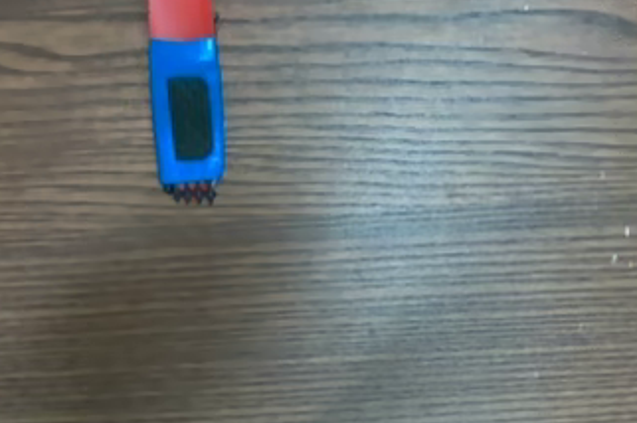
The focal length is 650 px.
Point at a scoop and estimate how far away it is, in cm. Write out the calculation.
Pixel: (188, 70)
Edge pixels: (148, 66), (217, 61)
Apparent size = sqrt((217 - 148)^2 + (66 - 61)^2) = 69 px
Actual size ≈ 2.2 cm
Depth = focal length * actual size / apparent size = 650 * 2.2 / 69 = 20.7 cm
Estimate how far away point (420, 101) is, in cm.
22.4
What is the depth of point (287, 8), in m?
0.218
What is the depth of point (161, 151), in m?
0.209
